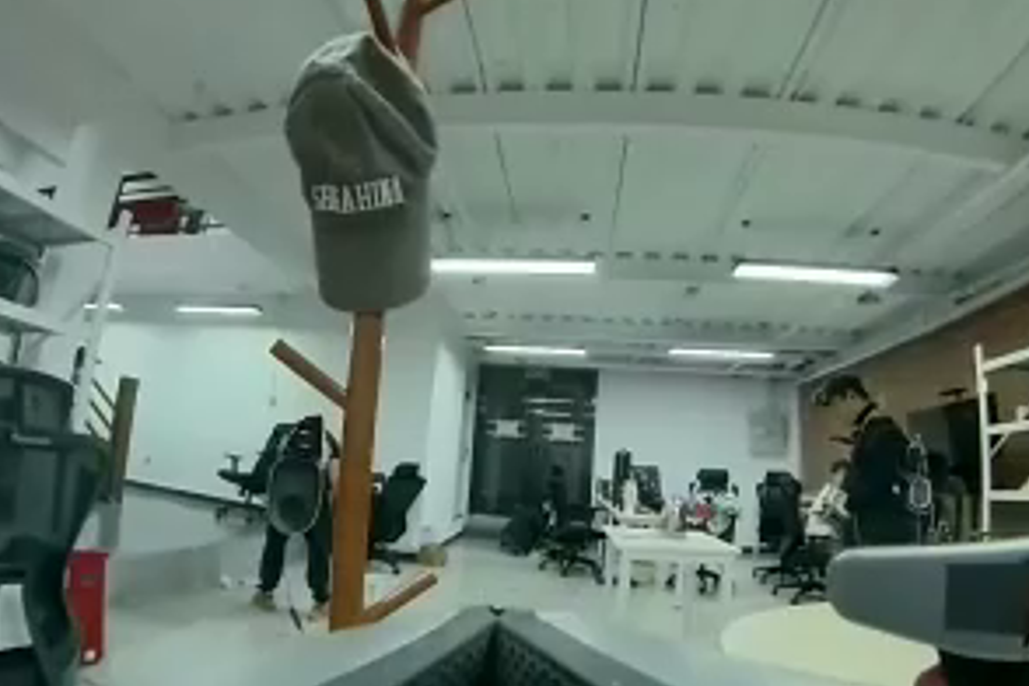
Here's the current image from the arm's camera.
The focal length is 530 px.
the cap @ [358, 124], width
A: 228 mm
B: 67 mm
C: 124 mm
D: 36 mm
C
